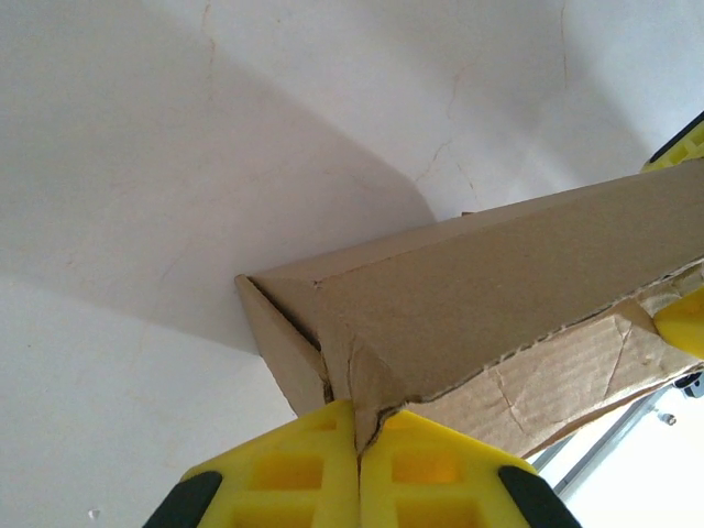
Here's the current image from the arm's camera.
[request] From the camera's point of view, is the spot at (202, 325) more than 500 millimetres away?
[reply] no
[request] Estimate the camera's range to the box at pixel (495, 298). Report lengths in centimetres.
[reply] 7.8 centimetres
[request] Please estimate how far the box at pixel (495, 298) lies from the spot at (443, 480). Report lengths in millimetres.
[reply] 32 millimetres
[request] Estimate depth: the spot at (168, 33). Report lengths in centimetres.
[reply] 23.8 centimetres
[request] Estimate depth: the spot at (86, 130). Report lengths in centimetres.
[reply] 22.4 centimetres
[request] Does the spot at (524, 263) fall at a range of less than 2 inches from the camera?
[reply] no
